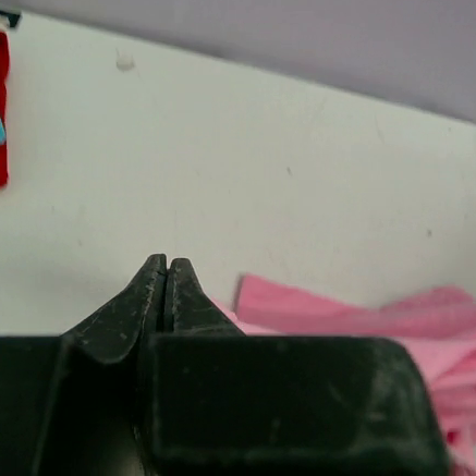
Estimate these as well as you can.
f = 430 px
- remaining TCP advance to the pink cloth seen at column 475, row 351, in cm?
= 9.3
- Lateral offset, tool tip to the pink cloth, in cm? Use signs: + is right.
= +30.7
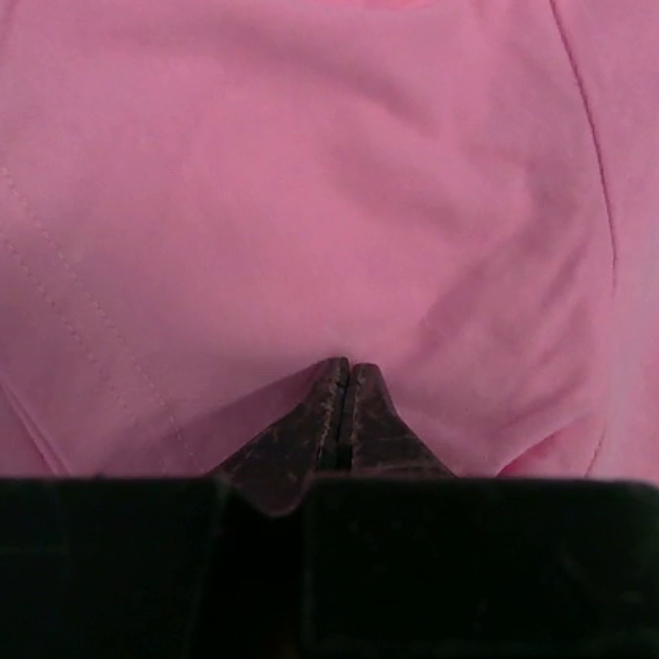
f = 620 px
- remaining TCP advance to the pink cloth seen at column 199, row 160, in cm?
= 3.5
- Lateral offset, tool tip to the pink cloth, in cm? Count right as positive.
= -3.5
